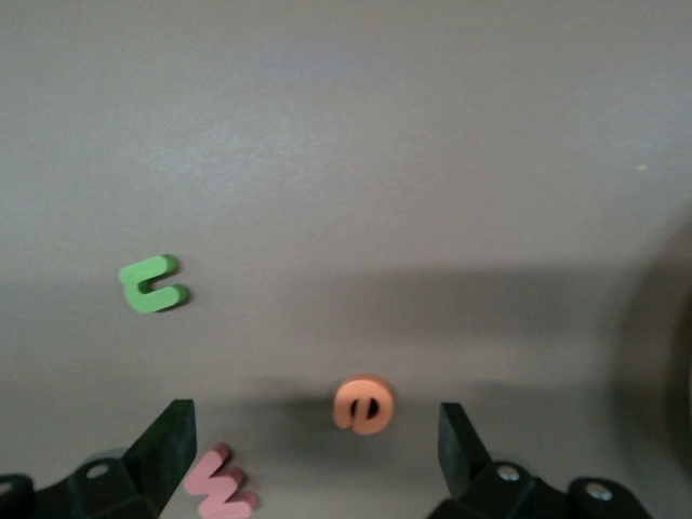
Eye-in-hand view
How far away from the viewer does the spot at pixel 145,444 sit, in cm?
about 11.9 cm
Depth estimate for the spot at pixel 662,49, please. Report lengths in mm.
about 166 mm
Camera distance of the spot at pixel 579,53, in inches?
about 6.7 in
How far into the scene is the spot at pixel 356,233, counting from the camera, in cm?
about 18.4 cm
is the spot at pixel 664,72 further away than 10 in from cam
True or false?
false
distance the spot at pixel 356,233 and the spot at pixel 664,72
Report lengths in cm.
about 14.0 cm
